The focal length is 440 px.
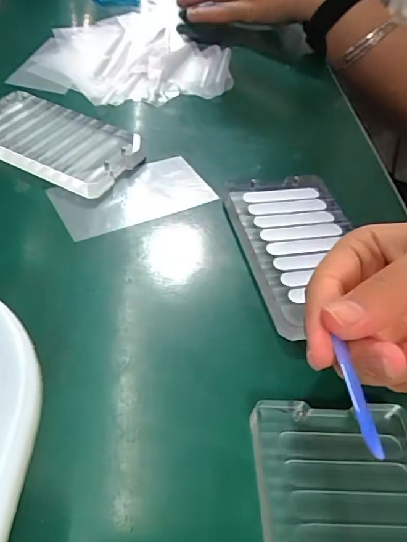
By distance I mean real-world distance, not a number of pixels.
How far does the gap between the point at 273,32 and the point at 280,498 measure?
487mm

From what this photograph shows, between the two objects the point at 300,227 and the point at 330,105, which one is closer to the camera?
the point at 300,227

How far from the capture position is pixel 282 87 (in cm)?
48.6

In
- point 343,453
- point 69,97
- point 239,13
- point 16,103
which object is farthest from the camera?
point 239,13

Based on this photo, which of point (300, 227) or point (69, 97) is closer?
point (300, 227)

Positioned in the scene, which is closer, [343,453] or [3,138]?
[343,453]

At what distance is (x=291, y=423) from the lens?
19.4 centimetres

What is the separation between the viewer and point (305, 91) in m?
0.492

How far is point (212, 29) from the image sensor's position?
49.4 centimetres

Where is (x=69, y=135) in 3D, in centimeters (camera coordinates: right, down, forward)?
(-9.9, -9.6, 32.2)

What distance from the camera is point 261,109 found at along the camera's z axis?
0.505m

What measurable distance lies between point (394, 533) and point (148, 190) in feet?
0.766

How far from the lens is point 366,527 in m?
0.162

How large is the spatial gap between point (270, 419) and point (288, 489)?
3.3cm

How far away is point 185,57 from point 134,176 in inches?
7.83

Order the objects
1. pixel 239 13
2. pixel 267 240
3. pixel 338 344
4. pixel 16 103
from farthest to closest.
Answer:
pixel 239 13
pixel 16 103
pixel 267 240
pixel 338 344

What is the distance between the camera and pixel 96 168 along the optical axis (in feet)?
0.989

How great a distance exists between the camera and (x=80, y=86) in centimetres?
39.3

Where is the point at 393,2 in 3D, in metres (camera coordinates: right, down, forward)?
(0.175, -0.250, 0.465)

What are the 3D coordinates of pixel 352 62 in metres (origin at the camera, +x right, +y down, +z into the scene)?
(0.136, -0.191, 0.450)

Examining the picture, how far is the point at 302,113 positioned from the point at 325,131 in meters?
0.042

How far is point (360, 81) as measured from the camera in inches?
18.04

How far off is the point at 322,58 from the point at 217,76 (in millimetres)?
125
